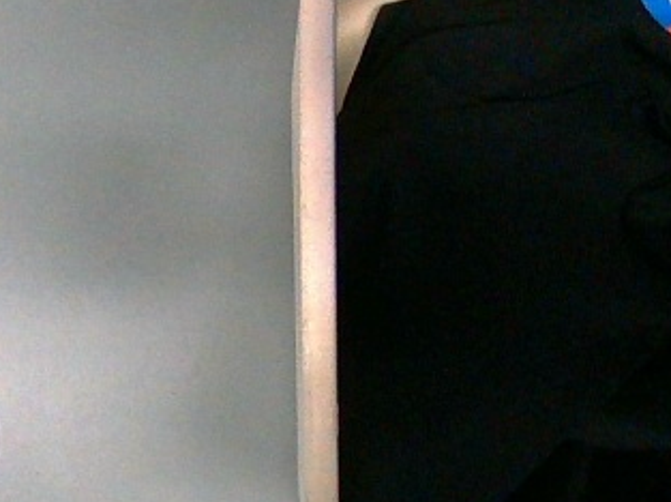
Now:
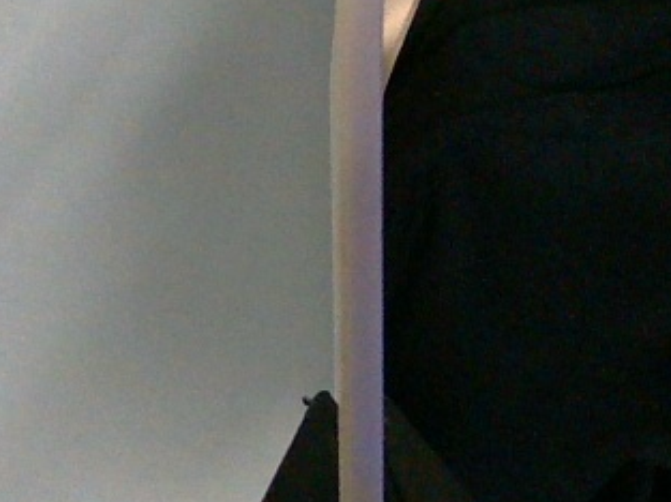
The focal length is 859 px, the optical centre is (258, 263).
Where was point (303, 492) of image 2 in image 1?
on the gripper
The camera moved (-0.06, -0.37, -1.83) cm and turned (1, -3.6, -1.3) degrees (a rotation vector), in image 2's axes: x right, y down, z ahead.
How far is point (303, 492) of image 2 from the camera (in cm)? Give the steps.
In image 1: it moves with the camera, so can't triangulate
Estimated depth ≈ 7.7 cm
